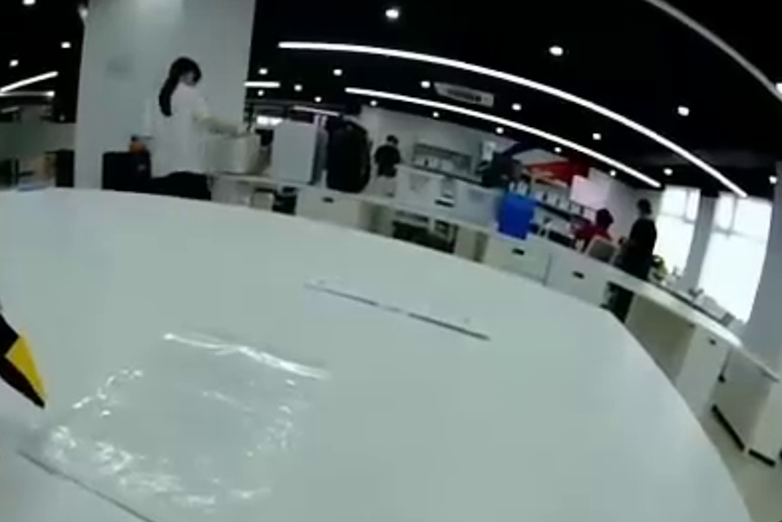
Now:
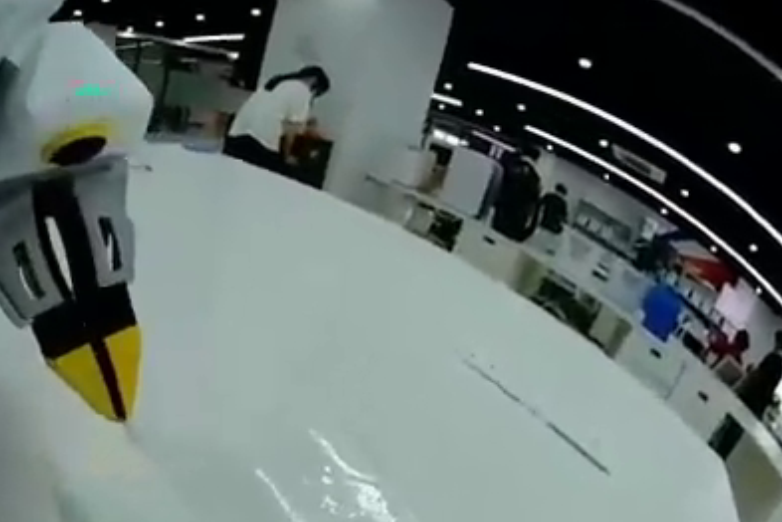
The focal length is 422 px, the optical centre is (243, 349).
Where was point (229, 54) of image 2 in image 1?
[46, 94]
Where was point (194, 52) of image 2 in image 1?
[13, 100]
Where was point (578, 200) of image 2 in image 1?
[412, 144]
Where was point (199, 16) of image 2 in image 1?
[13, 62]
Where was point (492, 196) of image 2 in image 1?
[321, 160]
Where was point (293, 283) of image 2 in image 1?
[144, 271]
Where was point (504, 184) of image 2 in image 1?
[331, 146]
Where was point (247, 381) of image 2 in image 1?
[120, 350]
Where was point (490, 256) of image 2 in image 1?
[333, 212]
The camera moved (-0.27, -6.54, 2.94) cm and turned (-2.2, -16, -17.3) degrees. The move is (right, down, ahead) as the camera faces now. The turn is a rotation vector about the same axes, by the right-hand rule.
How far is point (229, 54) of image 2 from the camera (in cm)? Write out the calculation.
In image 1: (46, 94)
Lens distortion: too large to triangulate
Estimated depth: about 430.4 cm
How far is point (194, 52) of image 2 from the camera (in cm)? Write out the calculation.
In image 1: (13, 100)
Lens distortion: too large to triangulate
Estimated depth: about 445.6 cm
